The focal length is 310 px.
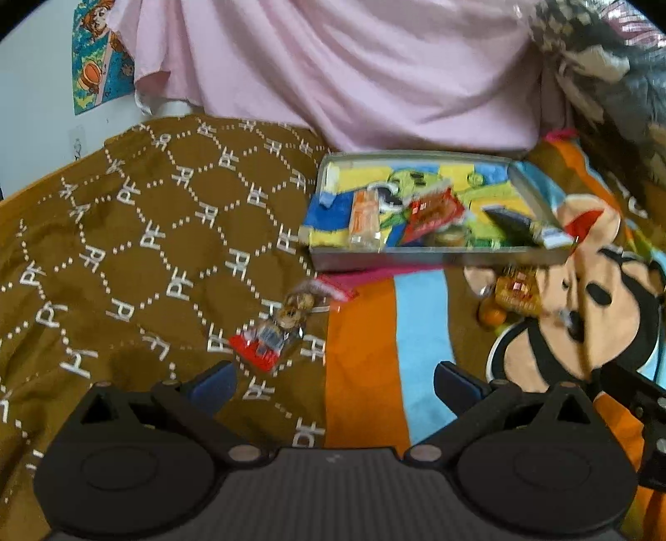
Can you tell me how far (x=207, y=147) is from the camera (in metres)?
0.374

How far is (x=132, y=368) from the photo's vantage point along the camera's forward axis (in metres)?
0.189

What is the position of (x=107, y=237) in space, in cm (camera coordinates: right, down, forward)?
(-24.8, -5.5, 26.4)

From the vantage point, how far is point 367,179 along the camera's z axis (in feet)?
1.625

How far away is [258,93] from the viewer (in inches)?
18.48

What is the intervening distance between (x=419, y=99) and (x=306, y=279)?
1.382 ft

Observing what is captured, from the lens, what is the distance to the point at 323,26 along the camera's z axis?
0.421 m

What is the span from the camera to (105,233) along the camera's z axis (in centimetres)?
26.4

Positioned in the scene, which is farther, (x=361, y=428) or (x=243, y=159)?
(x=243, y=159)

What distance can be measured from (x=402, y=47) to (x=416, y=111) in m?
0.140

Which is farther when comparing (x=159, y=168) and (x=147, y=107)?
(x=147, y=107)

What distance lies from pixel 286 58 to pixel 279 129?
0.468 feet

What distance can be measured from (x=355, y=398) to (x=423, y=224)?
0.212 meters

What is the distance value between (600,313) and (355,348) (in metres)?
0.299

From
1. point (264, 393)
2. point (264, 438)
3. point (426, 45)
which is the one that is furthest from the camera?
point (426, 45)

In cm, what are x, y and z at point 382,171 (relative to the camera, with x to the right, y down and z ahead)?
(8.2, -20.3, 50.7)

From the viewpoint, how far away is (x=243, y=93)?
46.5 centimetres

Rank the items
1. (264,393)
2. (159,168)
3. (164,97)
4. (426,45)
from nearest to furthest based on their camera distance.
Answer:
(264,393) → (159,168) → (426,45) → (164,97)

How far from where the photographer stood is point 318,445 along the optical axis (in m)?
0.202

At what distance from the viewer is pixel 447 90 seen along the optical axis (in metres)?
0.479

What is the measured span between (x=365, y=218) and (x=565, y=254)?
27.1 cm

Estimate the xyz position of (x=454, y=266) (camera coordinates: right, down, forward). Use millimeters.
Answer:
(145, -27, 355)
